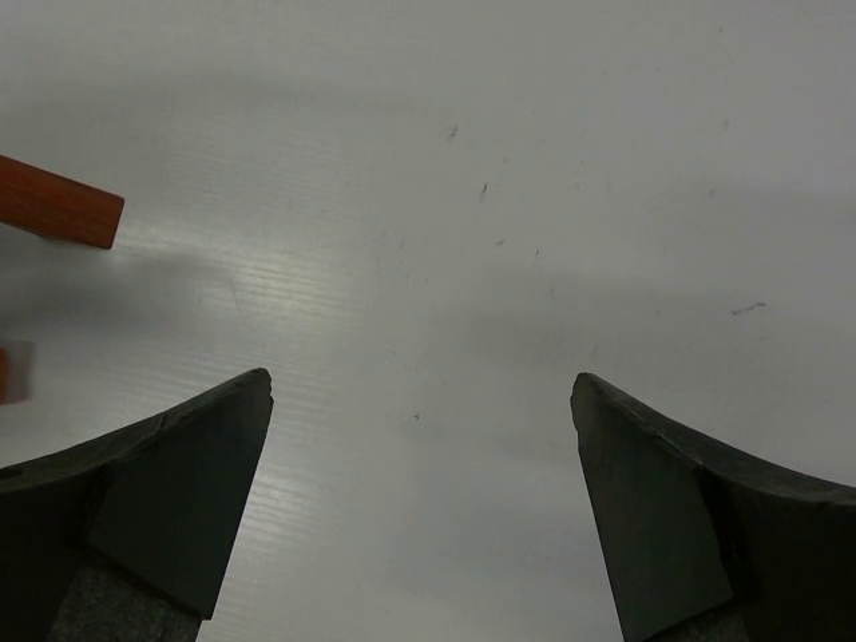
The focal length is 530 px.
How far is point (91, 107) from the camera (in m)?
0.287
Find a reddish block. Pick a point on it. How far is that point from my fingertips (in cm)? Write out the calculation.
Where the fingertips would meet: at (419, 383), depth ≈ 14.9 cm
Reddish block: at (54, 201), depth ≈ 25.9 cm
Forward = object depth - fingertip depth = 25.9 - 14.9 = 11.0 cm
Right of the fingertips ≈ -18.7 cm
Down from the fingertips ≈ -7.7 cm
Total distance = √(forward² + right² + down²) = √(11.0² + (-18.7)² + (-7.7)²) = 23.0 cm
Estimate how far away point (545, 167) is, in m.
0.279
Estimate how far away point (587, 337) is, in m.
0.269
